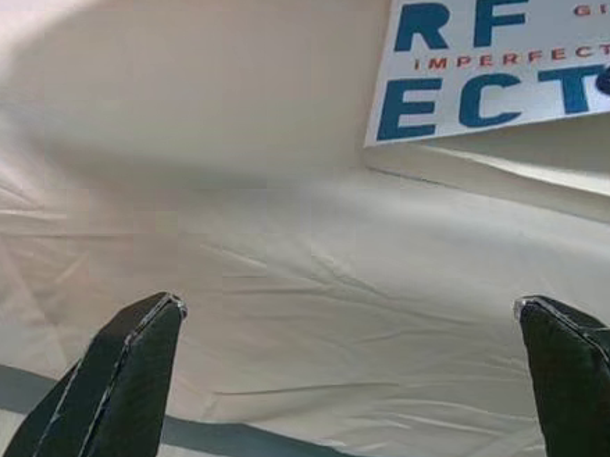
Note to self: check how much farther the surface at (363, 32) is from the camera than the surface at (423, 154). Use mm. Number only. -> 51
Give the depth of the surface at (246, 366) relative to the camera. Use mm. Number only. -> 320
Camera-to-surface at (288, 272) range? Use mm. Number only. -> 255
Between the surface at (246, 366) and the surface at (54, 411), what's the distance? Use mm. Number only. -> 252
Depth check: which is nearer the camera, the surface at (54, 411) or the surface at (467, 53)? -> surface at (54, 411)
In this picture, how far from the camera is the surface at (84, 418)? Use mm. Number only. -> 72
